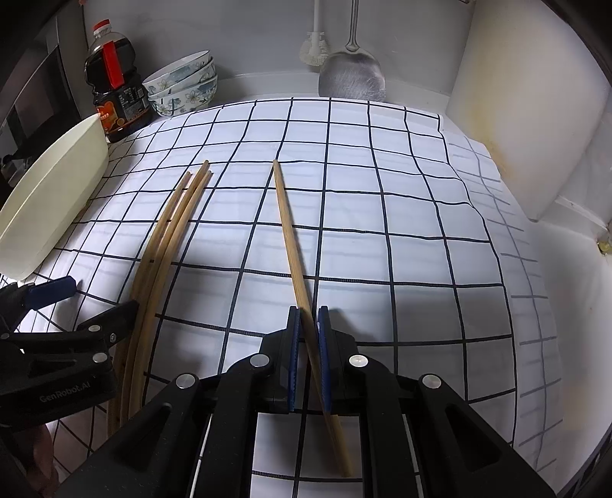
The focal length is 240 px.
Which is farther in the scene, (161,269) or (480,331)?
(161,269)

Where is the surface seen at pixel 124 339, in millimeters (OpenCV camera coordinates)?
(-119, 51, 112)

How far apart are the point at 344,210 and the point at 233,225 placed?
0.277ft

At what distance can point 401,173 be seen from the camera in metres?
0.201

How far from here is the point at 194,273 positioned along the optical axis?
0.145 m

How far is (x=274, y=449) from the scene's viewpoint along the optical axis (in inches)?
3.56

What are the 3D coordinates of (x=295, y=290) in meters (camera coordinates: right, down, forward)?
(-0.007, 0.017, 0.139)

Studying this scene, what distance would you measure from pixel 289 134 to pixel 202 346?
226 mm

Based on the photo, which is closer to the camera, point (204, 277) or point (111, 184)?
point (204, 277)

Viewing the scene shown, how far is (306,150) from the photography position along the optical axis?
22.0cm

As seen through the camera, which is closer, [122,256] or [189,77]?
[122,256]

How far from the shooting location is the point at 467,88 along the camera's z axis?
9.46 inches

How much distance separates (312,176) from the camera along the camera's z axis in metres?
0.196

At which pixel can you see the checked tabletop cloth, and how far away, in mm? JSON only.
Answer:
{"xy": [383, 230], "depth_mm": 164}

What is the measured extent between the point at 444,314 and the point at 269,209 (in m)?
0.145

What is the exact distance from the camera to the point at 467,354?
0.370 feet

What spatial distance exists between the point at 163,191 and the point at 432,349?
0.844 ft

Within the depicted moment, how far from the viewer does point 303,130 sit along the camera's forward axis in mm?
237
